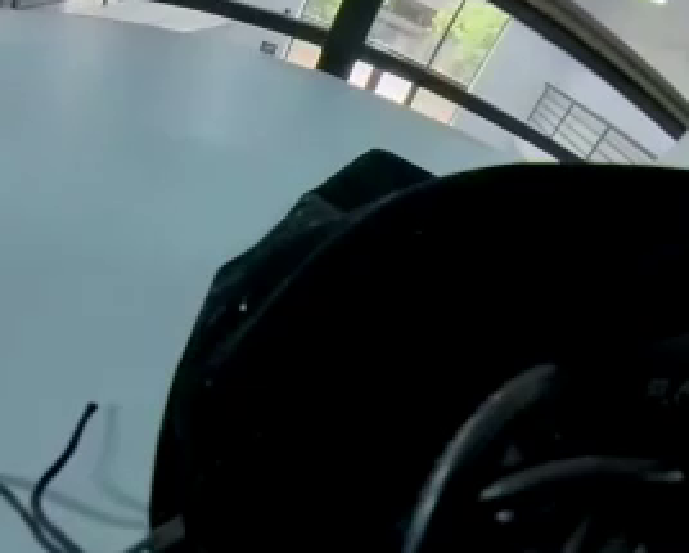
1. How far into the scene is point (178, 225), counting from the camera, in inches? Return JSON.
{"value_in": 8.6}
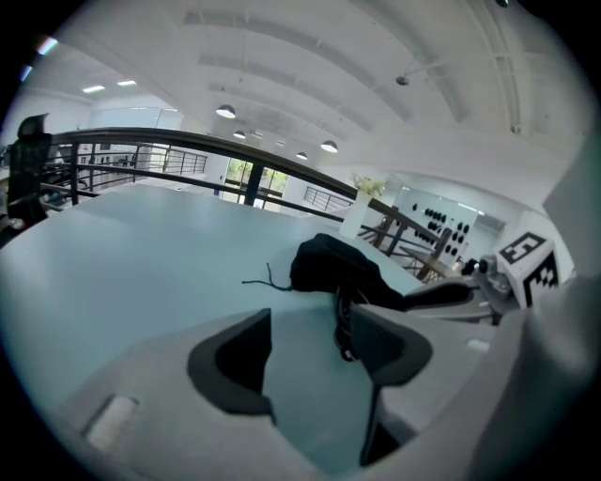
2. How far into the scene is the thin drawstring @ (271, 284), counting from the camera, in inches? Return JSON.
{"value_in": 9.3}
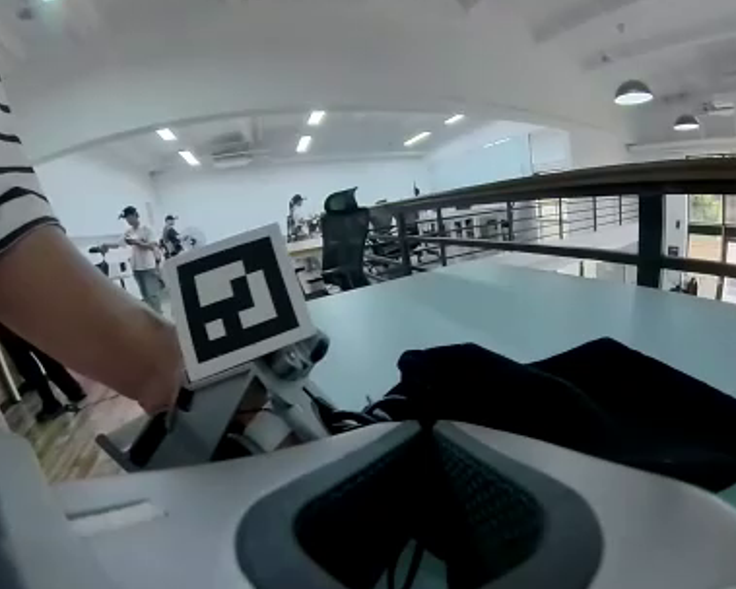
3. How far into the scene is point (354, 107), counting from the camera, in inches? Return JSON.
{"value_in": 131.5}
